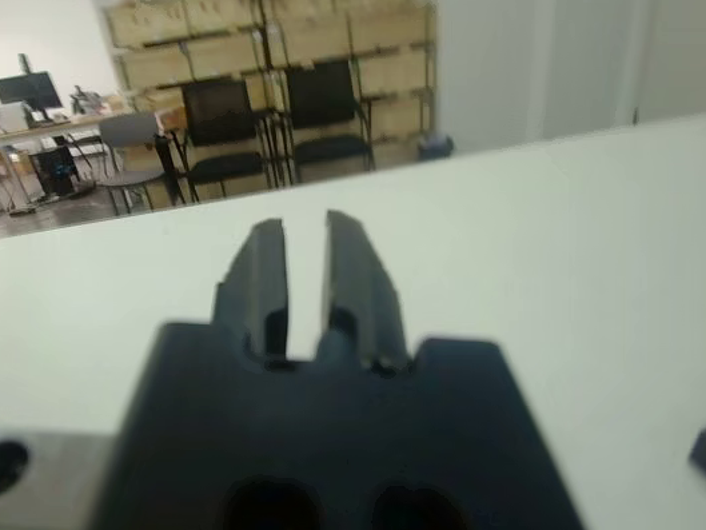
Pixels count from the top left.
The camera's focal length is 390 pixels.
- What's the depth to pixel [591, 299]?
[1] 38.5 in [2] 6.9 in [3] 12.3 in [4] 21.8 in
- 3
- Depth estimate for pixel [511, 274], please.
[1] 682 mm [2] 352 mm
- 2
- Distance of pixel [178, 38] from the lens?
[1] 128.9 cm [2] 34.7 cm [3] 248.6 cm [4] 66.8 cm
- 3
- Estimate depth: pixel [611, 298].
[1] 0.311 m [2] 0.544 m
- 1
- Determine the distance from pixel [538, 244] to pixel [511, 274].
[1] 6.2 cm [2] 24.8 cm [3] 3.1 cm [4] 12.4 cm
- 1
